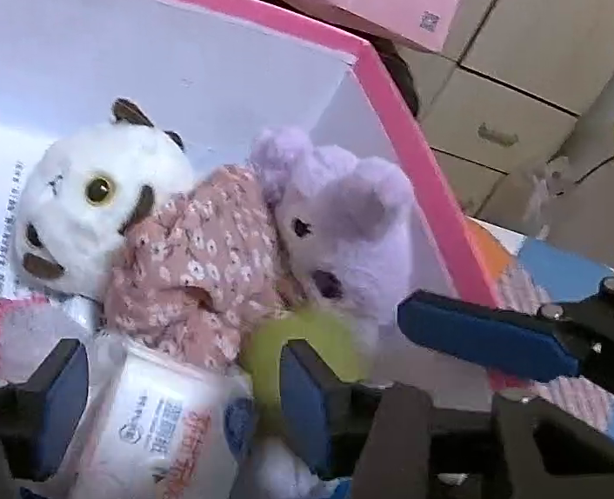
> Compute the depth of the surface at x=26, y=66 in camera coordinates. [mm] Leave out the unit.
278
> Compute the depth of the surface at x=563, y=430 in camera coordinates. [mm] Leave out the unit.
94
> Compute the depth of the surface at x=517, y=202 in camera coordinates. [mm] Leave out the unit.
1319
> Compute the depth of the surface at x=537, y=24 in camera coordinates. [mm] Leave out the unit.
1101
> Compute the depth of the surface at x=250, y=340 in camera coordinates. [mm] Leave out the unit.
217
> Compute the depth of the surface at x=337, y=199 in camera coordinates. [mm] Leave out the unit.
217
> Guess how far the surface at x=406, y=310 is from the lens. [mm] Leave out the unit.
202
> Now find how far the surface at x=537, y=24 is from the surface at x=406, y=310. [mm] Leave out the unit.
1073
